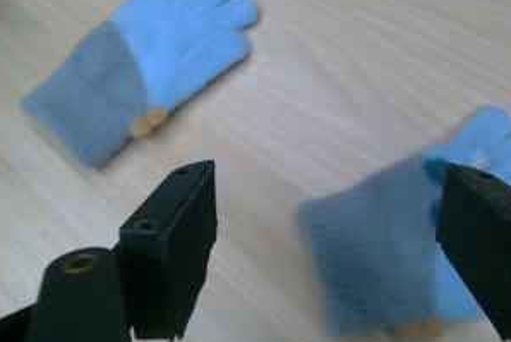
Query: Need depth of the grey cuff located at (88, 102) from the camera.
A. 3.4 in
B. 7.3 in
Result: B.
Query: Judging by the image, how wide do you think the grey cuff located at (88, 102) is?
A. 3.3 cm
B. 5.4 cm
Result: B.
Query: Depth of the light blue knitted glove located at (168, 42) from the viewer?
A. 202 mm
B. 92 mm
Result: A.
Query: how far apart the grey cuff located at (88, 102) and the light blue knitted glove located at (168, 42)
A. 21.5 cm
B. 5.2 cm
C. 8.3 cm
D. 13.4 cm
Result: B.
